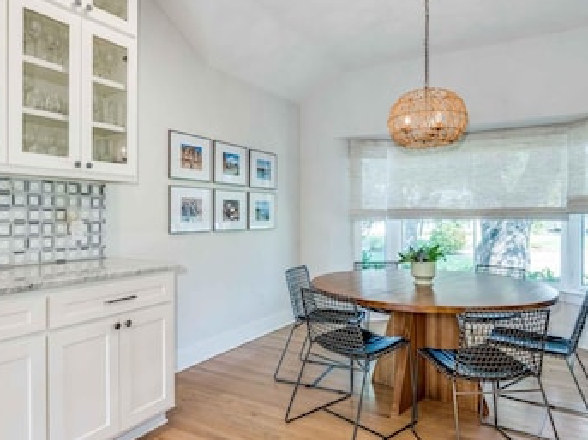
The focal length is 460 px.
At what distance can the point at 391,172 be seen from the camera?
16.4ft

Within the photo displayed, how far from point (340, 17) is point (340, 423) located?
2.95 metres

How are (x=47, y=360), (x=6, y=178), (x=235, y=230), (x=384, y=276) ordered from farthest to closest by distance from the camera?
(x=235, y=230), (x=384, y=276), (x=6, y=178), (x=47, y=360)

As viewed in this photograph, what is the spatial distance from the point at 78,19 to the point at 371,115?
310 cm

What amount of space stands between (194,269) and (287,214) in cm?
155

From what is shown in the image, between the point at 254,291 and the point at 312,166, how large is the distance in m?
1.57

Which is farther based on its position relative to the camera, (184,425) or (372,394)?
(372,394)

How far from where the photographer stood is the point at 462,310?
7.67 ft

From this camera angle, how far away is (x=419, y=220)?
16.2 feet

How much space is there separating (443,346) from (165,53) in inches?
110

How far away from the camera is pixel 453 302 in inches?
98.7

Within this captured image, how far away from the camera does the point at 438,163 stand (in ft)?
15.6

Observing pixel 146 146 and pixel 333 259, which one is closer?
pixel 146 146

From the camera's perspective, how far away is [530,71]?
4.10 meters

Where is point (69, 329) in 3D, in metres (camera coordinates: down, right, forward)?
(0.49, -1.00, 2.02)

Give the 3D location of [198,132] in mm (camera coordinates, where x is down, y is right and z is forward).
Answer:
(-711, -786, 3737)

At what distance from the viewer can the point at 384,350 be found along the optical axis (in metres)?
2.57

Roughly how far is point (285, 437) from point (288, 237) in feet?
8.89

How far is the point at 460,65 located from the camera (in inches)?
172

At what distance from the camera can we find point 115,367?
224cm

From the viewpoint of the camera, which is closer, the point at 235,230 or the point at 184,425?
the point at 184,425

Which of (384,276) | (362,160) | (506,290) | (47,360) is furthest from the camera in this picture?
(362,160)

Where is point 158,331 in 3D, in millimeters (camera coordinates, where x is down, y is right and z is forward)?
(605, -739, 2494)
